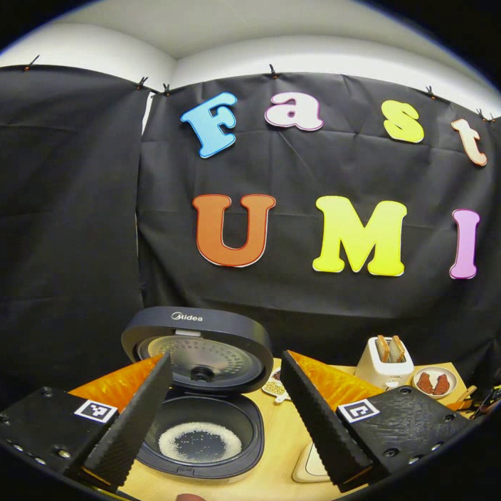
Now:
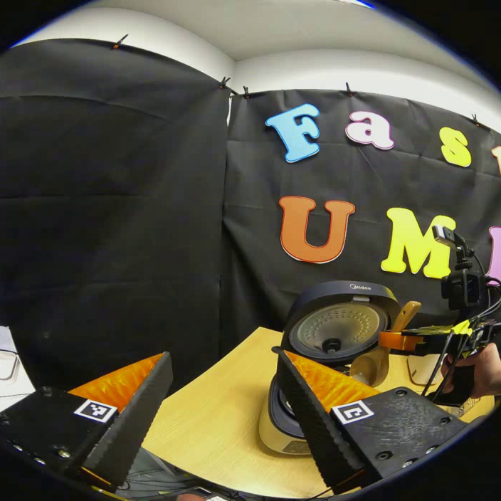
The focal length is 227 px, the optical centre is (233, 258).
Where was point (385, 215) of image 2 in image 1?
[314, 206]
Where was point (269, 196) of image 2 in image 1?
[184, 197]
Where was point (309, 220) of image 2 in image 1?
[226, 220]
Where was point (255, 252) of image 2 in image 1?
[173, 259]
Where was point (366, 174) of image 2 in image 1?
[290, 161]
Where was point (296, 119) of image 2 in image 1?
[212, 111]
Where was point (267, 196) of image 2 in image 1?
[182, 198]
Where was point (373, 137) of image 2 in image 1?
[298, 119]
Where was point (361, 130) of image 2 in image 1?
[283, 113]
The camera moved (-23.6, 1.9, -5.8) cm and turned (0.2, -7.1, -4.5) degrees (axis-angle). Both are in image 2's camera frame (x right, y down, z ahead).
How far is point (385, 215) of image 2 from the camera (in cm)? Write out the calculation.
Match in image 1: (314, 206)
Lens distortion: too large to triangulate
Depth ≈ 78.2 cm
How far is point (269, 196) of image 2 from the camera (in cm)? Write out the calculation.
Match in image 1: (184, 197)
Lens distortion: too large to triangulate
Depth ≈ 98.8 cm
